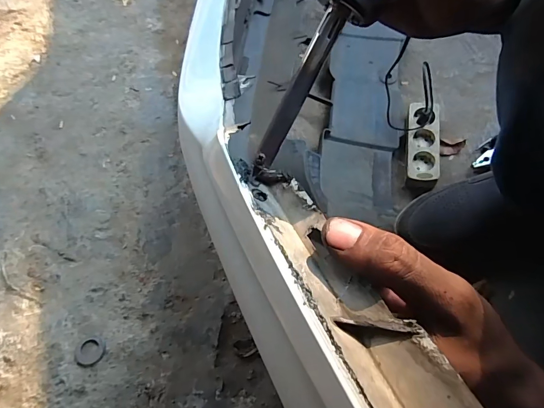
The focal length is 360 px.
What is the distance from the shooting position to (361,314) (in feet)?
0.50

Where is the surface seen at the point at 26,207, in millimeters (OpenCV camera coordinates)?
(-440, 6, 686)

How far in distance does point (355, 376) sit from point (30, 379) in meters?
0.64

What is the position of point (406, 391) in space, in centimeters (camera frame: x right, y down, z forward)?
(5.2, 7.1, 13.4)

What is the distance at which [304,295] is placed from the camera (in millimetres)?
152

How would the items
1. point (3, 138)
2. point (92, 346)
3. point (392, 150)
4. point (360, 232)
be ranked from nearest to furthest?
point (360, 232) → point (92, 346) → point (392, 150) → point (3, 138)

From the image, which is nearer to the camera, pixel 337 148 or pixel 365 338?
pixel 365 338

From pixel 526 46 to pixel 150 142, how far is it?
617mm

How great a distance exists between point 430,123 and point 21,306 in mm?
766

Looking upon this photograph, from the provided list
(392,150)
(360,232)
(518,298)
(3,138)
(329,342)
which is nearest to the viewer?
(329,342)

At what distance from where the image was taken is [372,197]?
0.62m

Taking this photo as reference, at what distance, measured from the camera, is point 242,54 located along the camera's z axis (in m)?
0.70

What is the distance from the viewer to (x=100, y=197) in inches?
26.48

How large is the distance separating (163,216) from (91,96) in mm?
310

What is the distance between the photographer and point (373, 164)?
644 mm

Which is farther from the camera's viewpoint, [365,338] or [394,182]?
[394,182]

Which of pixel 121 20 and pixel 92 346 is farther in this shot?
pixel 121 20

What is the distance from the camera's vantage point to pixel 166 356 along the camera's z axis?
569mm

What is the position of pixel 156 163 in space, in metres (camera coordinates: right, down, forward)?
(-0.210, -0.074, 0.684)

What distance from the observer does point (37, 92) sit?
30.33 inches

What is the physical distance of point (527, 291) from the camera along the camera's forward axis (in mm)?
536

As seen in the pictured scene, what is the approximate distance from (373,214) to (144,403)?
1.524ft

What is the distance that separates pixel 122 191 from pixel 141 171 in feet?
0.16
